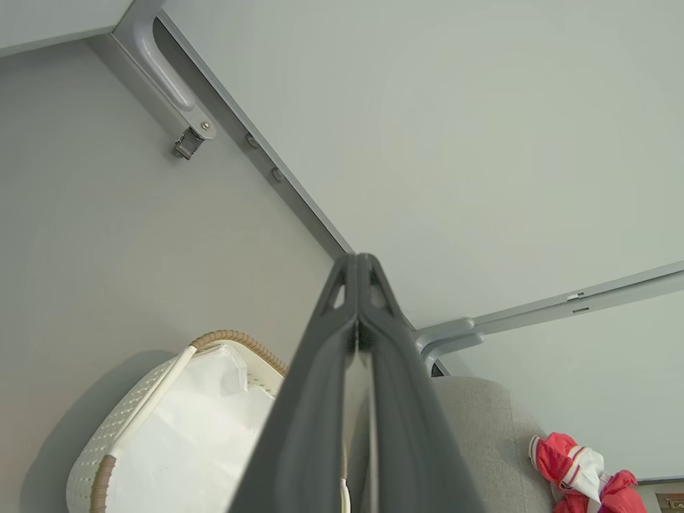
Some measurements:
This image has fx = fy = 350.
Operator: nearer the camera? point (522,40) or point (555,251)
Tell me briefly.
Robot: Point (522,40) is nearer.
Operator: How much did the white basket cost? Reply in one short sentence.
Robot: I can't tell what the basket cost from the photo.
Operator: How far away does the basket at (125,420) sit from the point where this was shot? Tell me briefly.
Robot: It's 32.5 cm away.
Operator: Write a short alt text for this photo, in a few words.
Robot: Gripper above a white basket and red-and-white cloth
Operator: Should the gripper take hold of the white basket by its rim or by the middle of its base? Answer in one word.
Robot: Rim
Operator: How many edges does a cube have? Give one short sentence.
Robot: A cube has twelve edges.
